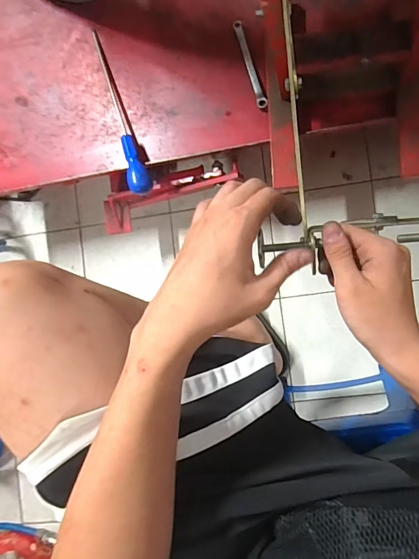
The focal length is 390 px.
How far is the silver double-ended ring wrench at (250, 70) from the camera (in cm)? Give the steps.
Opposite edges: (237, 20), (264, 110)
Real size parallel to the image plane ≈ 13.9 cm
Size in the image = √((264 - 237)² + (110 - 20)²) = 94 px
Depth = focal length · real size / size in the image = 390 · 13.9 / 94 = 57.7 cm
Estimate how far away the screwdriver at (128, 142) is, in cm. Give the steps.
Opposite edges: (92, 29), (146, 193)
Real size parallel to the image plane ≈ 26.4 cm
Size in the image = √((146 - 92)² + (193 - 29)²) = 173 px
Depth = focal length · real size / size in the image = 390 · 26.4 / 173 = 59.5 cm
